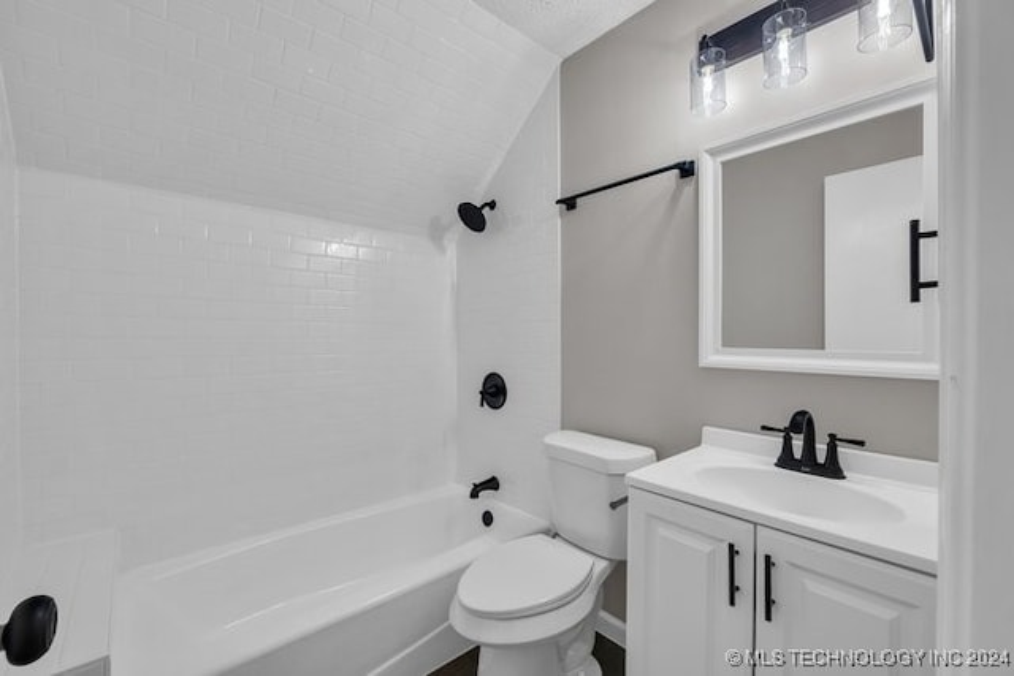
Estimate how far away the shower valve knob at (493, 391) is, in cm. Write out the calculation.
Endpoints: (493, 371), (493, 410)
True size ~ 20.4 cm
Size in pixels = 410 - 371 = 39 px
Focal length ~ 450 px
Depth = focal length * true size / size in pixels = 450 * 20.4 / 39 = 235.4 cm
